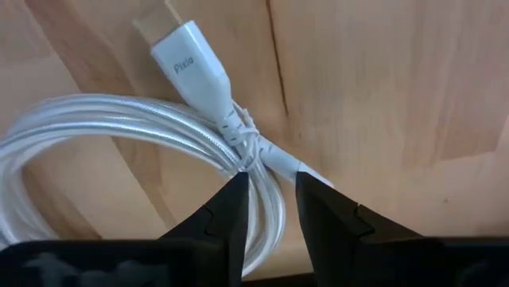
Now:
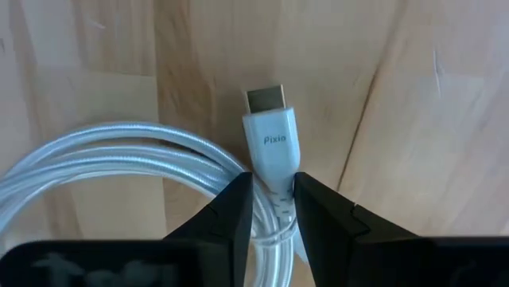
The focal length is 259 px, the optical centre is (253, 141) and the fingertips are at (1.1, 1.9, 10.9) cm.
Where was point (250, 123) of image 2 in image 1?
[155, 57]
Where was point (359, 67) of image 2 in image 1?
out of view
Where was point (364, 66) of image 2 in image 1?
out of view
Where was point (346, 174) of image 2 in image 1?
[286, 93]
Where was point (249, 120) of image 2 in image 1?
[153, 54]
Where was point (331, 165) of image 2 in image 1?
[266, 84]
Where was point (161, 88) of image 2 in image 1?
[66, 60]
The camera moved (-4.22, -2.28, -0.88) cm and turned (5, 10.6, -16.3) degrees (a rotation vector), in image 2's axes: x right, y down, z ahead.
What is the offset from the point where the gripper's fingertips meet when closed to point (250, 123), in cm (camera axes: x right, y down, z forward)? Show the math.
In image 1: (155, 57)
Lens distortion: small
Without the rotation = (155, 57) rotated by (-5, -10.6, 16.3) degrees = (127, 43)
Parallax in x = 127 - 250 = -123 px
Pixels from centre = 127 - 253 = -126 px
Depth = (focal length * move right - pixels from centre * move ahead) / parallax = (259 * (-4.22) - (-126) * (-0.88)) / (-123) = (-1092.98 - 110.88) / (-123) = -1203.86 / (-123) = 9.8 cm
Right of the camera = (x - centre x) * depth / focal length = (250 - 253) * 9.8 / 259 = -0.1 cm
Down from the camera = (y - centre y) * depth / focal length = (123 - 141) * 9.8 / 259 = -0.7 cm
From the fingertips = (right, down, depth) - fingertips = (-0.1, -0.7, 9.8) - (1.1, 1.9, 10.9) = (-1.2, -2.6, -1.1) cm
Between the fingers? no
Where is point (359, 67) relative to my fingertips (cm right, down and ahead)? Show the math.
In image 1: out of view, so can't triangulate
Depth by eye ~ 9.2 cm
Right of the camera = (x - centre x) * depth / focal length = (359 - 253) * 9.2 / 259 = 3.8 cm
Down from the camera = (y - centre y) * depth / focal length = (67 - 141) * 9.2 / 259 = -2.6 cm
From the fingertips = (right, down, depth) - fingertips = (3.8, -2.6, 9.2) - (1.1, 1.9, 10.9) = (2.7, -4.5, -1.7) cm
Between the fingers? no
